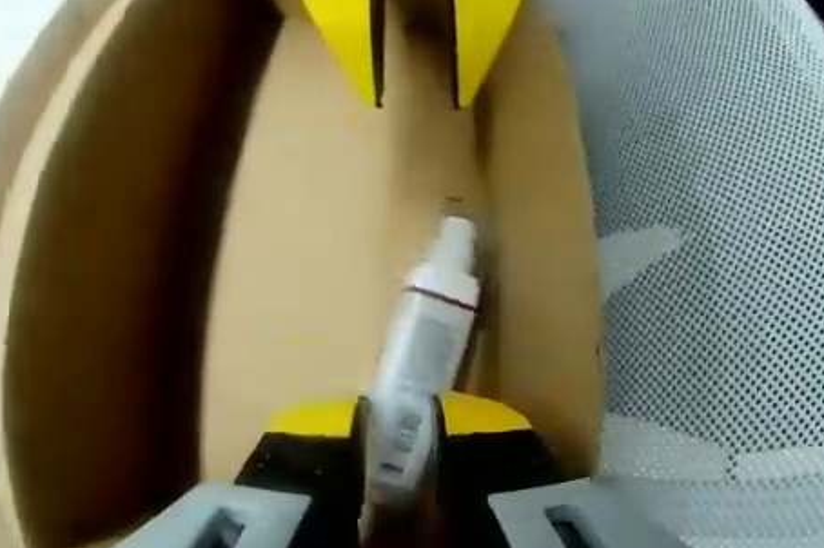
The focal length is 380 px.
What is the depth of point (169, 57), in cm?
13.3
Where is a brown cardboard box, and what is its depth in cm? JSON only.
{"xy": [215, 220], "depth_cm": 16.4}
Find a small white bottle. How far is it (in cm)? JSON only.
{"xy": [429, 336], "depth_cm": 13.0}
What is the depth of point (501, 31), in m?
0.100
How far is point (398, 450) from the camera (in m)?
0.119
